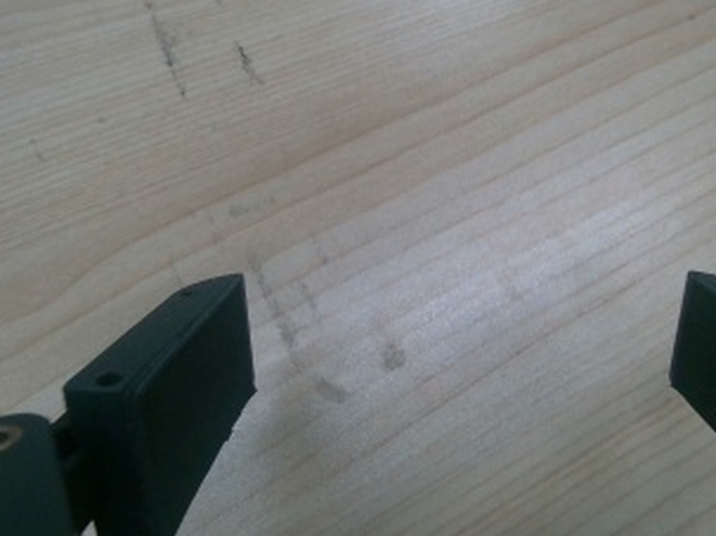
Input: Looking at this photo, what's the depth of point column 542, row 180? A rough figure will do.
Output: From where the picture was taken, point column 542, row 180 is about 14 centimetres away.
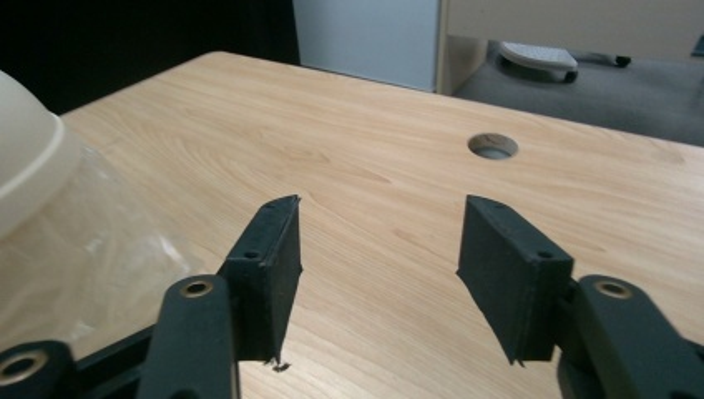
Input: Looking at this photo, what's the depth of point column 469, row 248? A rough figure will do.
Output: From where the picture was taken, point column 469, row 248 is about 10 centimetres away.
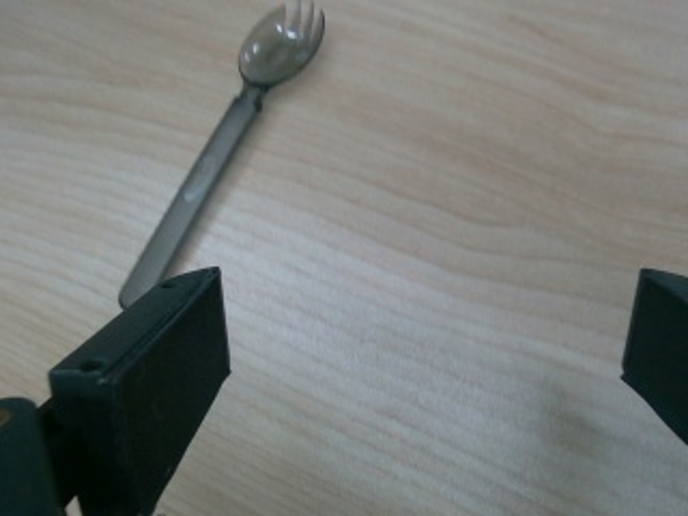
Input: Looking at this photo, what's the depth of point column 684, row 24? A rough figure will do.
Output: From where the picture was taken, point column 684, row 24 is about 17 centimetres away.
